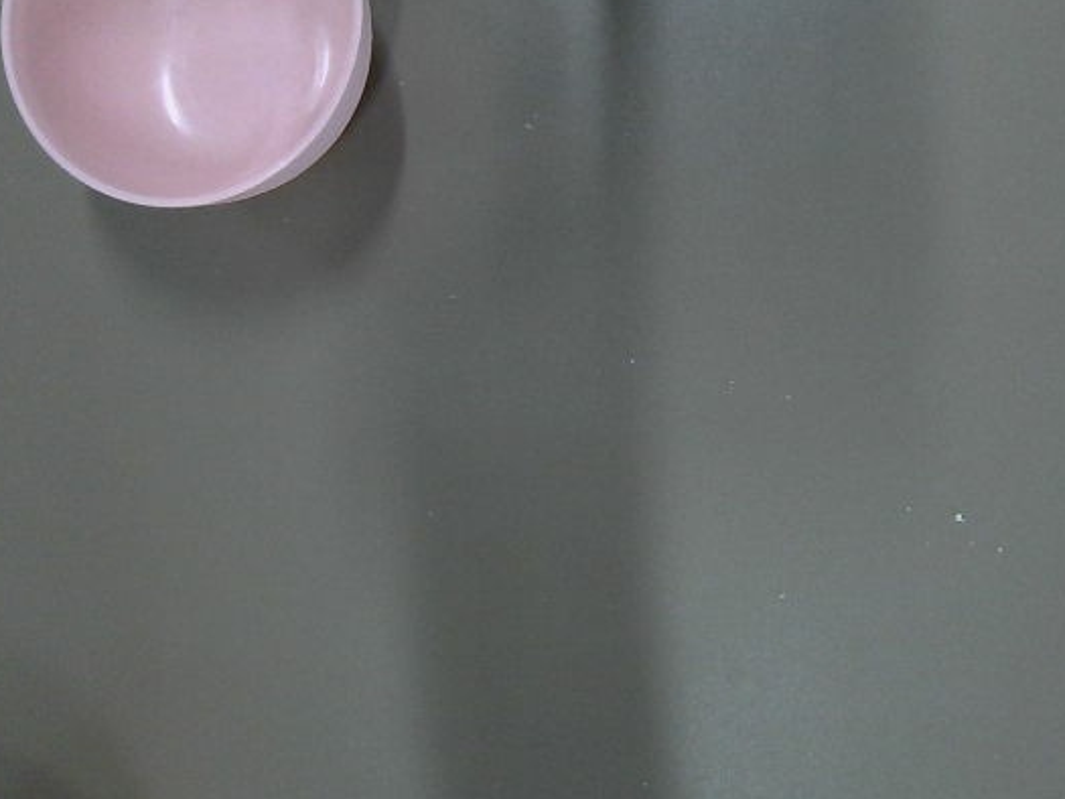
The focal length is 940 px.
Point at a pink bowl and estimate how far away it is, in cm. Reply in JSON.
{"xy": [189, 37], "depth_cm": 38.2}
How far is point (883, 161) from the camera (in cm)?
35.9
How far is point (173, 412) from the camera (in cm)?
38.4
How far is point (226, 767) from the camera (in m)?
0.38
